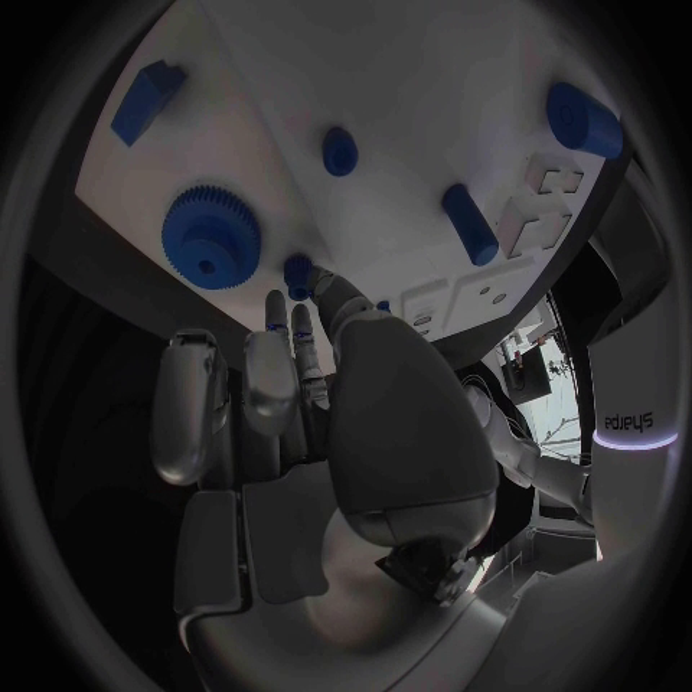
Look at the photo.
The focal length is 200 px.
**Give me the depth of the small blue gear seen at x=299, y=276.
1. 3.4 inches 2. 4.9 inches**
2

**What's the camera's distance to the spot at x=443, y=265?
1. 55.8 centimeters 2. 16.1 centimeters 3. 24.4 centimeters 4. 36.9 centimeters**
2

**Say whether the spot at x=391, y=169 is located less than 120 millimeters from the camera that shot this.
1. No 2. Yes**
2

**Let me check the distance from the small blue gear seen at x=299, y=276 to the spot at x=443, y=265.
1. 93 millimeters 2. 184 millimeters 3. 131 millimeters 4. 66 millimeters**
3

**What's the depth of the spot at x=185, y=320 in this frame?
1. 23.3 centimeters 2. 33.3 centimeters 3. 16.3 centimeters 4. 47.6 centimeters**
3

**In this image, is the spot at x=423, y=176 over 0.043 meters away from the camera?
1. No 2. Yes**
2

